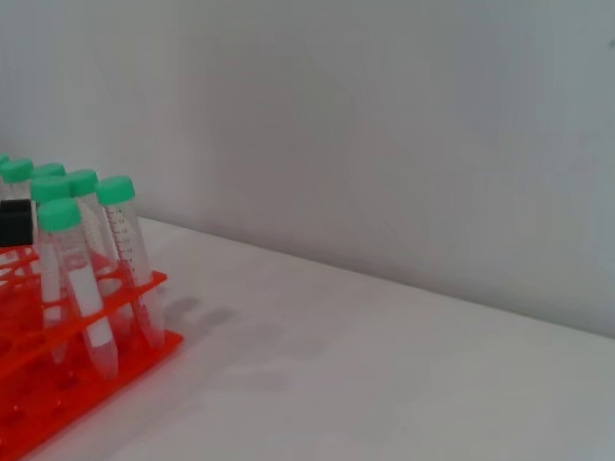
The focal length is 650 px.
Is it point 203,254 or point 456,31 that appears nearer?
point 456,31

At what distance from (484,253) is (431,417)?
0.417ft

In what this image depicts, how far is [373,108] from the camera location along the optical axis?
432 mm

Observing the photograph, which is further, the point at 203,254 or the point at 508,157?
the point at 203,254

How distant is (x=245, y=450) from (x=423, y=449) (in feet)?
0.297

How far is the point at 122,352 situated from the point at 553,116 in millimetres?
290

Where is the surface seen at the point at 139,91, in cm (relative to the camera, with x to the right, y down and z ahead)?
(-14.4, -12.0, 56.4)

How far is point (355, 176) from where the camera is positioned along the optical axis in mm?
466

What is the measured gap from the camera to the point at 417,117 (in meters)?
0.415

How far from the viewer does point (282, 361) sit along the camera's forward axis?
1.335 feet

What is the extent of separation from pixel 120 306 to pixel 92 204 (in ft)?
0.207

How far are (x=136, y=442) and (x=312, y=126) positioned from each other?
0.240 metres

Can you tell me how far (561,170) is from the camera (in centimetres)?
37.7

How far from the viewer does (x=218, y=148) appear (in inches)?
21.14

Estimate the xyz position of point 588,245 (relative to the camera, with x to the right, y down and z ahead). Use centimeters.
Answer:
(16.4, 0.9, 38.7)

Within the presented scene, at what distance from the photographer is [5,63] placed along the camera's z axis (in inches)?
26.43

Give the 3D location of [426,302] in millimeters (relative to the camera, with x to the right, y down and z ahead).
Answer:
(81, 49, 447)

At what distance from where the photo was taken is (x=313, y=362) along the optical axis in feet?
1.320

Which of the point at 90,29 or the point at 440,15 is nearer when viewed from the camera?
the point at 440,15

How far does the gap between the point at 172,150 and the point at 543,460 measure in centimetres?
39.0

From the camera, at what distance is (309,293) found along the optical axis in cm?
47.8
